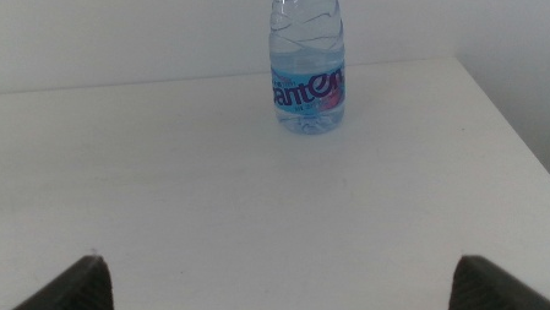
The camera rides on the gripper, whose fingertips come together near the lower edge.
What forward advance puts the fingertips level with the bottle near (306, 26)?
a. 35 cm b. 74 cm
a. 35 cm
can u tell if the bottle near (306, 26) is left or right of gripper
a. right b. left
a. right
